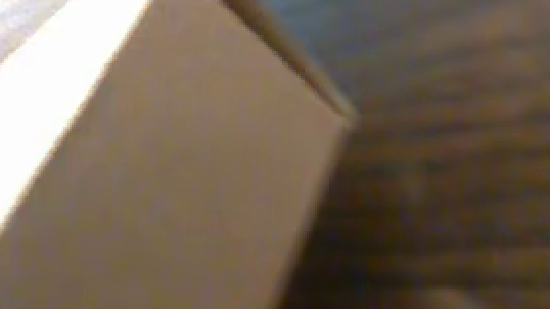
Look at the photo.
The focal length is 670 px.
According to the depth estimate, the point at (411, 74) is 11 centimetres from the camera.
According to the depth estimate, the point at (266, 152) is 10 centimetres from the camera.
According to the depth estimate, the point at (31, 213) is 8 centimetres from the camera.
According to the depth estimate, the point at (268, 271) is 10 centimetres from the camera.
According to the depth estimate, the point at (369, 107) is 12 centimetres from the camera.
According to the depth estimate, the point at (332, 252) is 13 centimetres from the camera.
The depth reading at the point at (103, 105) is 8 centimetres.
